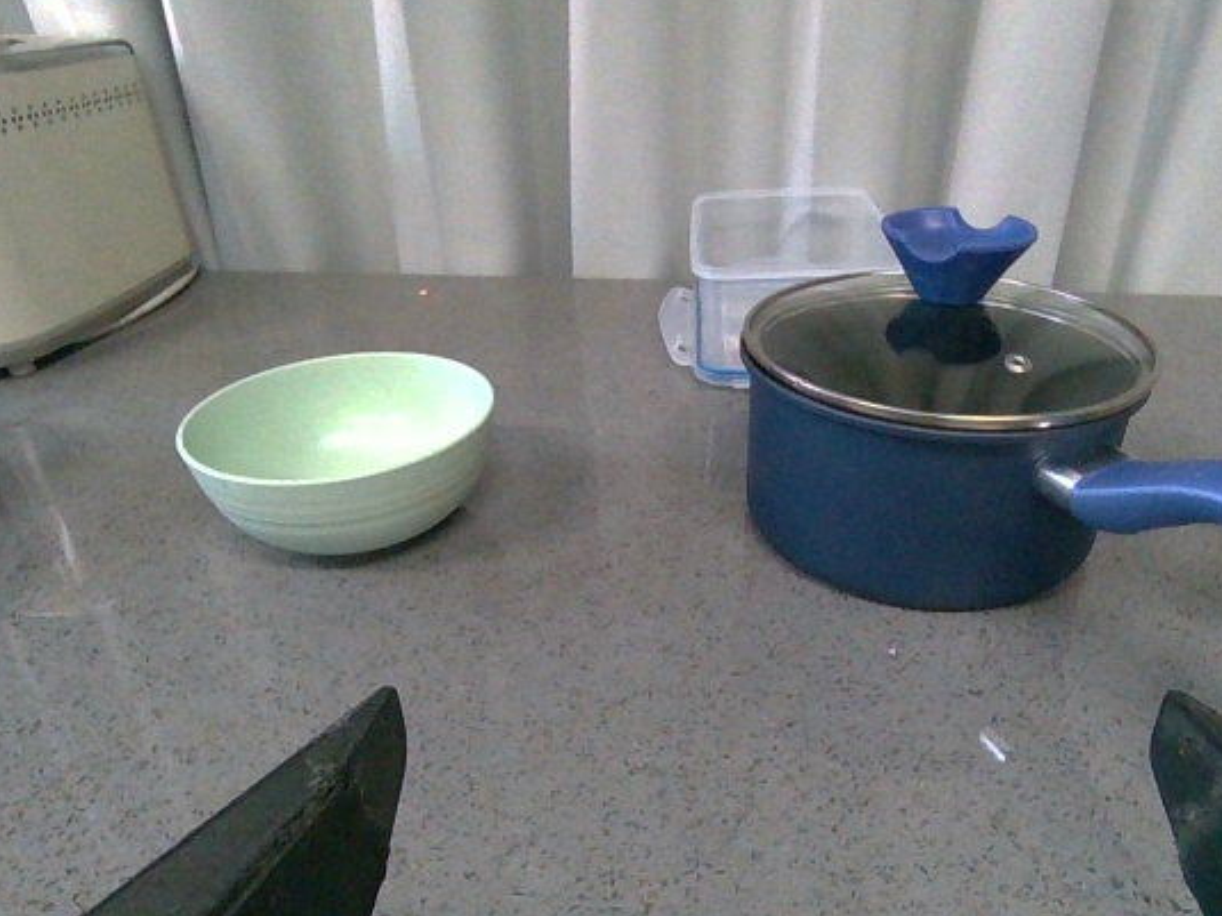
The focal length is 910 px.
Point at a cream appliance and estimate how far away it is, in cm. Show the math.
Location: (74, 245)
Edge pixels: (75, 42), (75, 341)
Size in pixels = 341 - 42 = 299 px
Real size ≈ 20.5 cm
Distance = focal length * real size / size in pixels = 910 * 20.5 / 299 = 62.4 cm
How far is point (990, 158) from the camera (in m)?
0.67
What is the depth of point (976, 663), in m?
0.34
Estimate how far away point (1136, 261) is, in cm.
72.8
